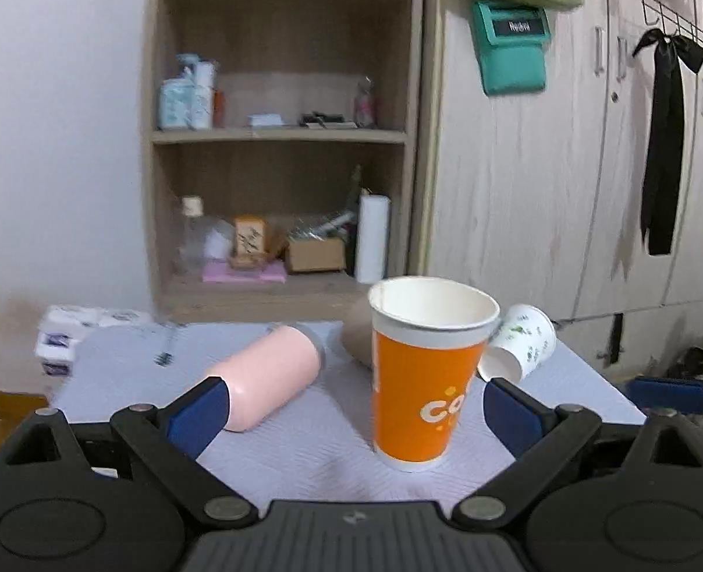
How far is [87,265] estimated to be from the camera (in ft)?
3.48

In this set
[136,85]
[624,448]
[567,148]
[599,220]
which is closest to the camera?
[624,448]

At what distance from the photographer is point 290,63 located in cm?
91.7

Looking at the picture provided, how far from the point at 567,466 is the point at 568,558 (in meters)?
0.03

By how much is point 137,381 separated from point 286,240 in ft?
2.00

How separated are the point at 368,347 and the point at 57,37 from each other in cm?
114.3

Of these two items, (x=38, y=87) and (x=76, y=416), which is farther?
(x=38, y=87)

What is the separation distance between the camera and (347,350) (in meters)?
0.46

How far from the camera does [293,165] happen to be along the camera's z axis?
1004 mm

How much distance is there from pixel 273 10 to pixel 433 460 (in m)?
0.97

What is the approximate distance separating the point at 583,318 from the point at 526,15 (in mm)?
678

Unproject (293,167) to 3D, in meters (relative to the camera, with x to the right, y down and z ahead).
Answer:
(-0.140, -0.283, 1.005)

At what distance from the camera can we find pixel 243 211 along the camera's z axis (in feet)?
3.34

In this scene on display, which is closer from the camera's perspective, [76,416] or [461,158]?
[76,416]

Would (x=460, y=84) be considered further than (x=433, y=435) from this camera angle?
Yes

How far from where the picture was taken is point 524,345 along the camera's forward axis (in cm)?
41.6

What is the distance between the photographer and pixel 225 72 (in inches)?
35.21

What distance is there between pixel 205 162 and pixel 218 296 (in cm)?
35.1

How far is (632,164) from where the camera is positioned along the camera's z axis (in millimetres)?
796

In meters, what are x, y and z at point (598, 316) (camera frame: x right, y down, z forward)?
(0.599, 0.076, 0.932)

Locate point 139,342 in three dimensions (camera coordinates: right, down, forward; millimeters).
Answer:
(-248, 67, 465)

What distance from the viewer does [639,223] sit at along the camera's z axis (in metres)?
0.86

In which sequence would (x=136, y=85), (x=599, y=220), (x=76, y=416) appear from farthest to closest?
(x=136, y=85) → (x=599, y=220) → (x=76, y=416)
